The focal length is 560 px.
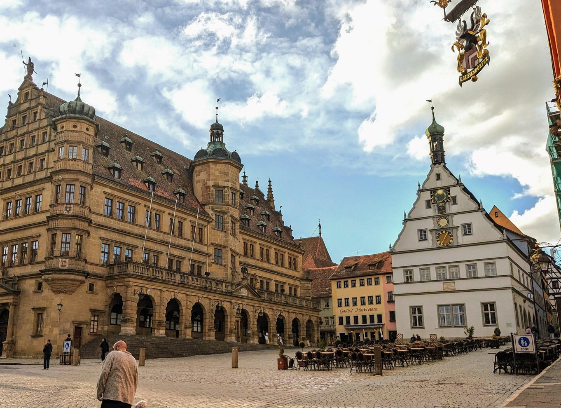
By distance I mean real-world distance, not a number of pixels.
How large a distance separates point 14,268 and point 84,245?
21.3 ft

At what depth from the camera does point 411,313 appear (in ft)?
185

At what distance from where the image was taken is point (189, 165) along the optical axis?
61.4m

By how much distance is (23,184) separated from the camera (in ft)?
146

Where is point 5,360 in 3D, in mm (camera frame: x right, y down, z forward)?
(-18534, 10553, 37594)

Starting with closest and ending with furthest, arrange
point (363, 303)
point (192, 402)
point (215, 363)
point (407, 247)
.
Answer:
point (192, 402)
point (215, 363)
point (407, 247)
point (363, 303)

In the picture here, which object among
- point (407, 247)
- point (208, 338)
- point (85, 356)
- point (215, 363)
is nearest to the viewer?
point (215, 363)

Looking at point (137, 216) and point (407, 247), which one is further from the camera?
point (407, 247)

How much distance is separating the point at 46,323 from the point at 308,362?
72.5ft

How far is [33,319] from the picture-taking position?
131ft

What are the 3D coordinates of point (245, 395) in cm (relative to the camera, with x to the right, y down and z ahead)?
(-102, 554, 1616)

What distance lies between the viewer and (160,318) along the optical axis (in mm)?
42875

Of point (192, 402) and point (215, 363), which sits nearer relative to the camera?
point (192, 402)

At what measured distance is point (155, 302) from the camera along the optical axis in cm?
4291

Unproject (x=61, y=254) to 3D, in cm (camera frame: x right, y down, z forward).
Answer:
(-1580, 364, 4019)

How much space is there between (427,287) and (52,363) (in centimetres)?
3626

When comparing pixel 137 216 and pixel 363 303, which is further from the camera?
pixel 363 303

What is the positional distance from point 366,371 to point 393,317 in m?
49.3

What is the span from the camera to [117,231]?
44.6m

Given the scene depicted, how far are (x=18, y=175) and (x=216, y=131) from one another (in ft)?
69.4

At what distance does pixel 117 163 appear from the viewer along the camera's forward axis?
46.7m

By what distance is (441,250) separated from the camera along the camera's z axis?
2192 inches

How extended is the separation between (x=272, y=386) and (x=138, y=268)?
2601cm
